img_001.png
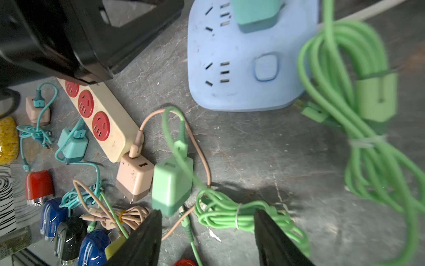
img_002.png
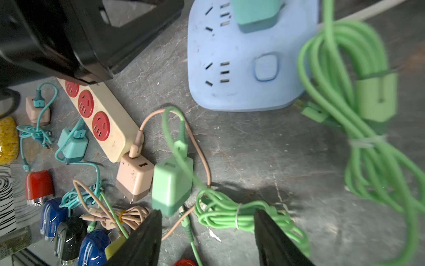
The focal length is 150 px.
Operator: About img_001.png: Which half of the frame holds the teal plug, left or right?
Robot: left
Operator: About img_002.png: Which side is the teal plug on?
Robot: left
